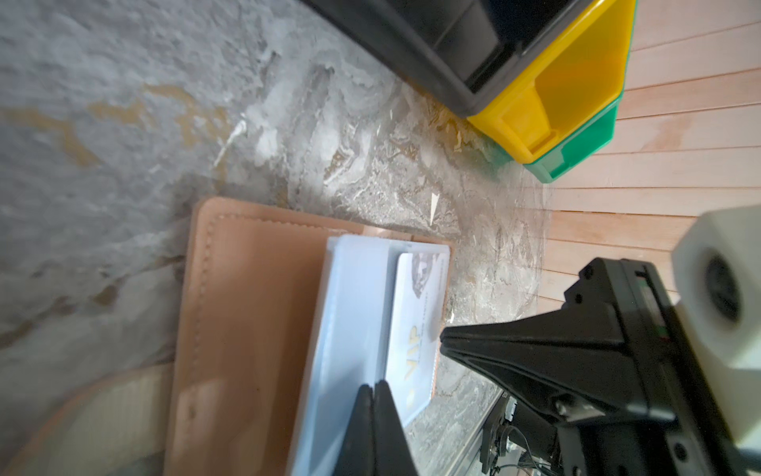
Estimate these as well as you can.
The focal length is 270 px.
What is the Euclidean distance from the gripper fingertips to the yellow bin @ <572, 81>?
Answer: 22.8 centimeters
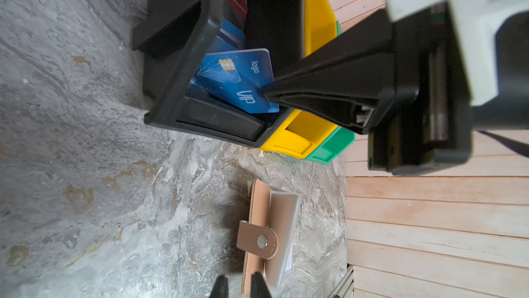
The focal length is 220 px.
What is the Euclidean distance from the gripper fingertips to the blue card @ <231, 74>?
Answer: 10.6 centimeters
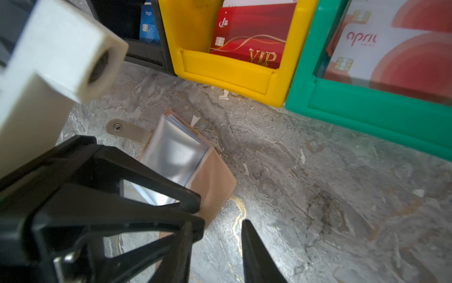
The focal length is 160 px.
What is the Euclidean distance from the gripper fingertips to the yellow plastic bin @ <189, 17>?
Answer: 17.7 centimeters
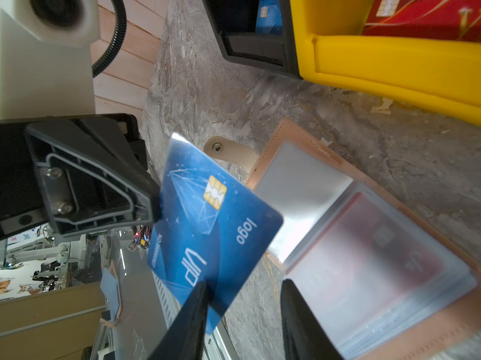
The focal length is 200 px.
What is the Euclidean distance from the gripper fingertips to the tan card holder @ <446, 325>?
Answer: 11.2 centimeters
